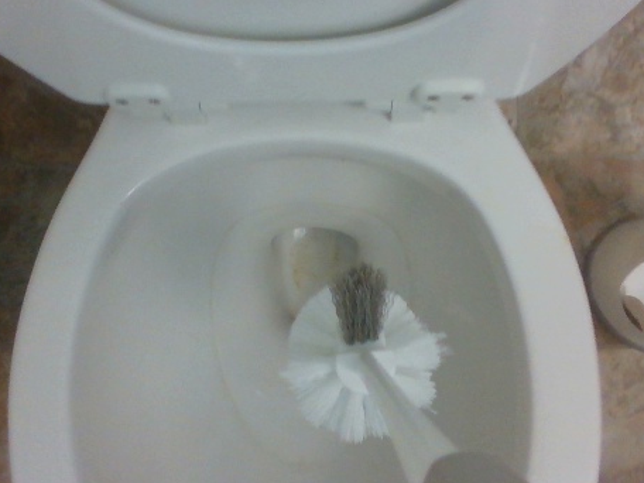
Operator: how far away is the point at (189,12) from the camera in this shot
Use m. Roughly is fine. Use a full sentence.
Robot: The distance from the camera to the point at (189,12) is 0.44m.
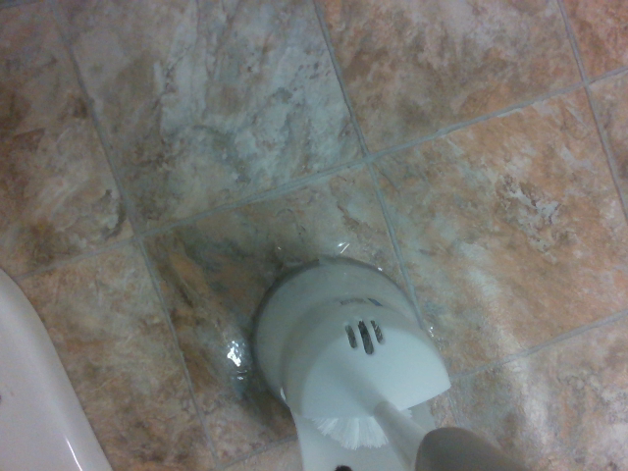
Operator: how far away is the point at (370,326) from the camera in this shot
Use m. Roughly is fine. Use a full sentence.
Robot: The distance from the camera to the point at (370,326) is 0.34m.
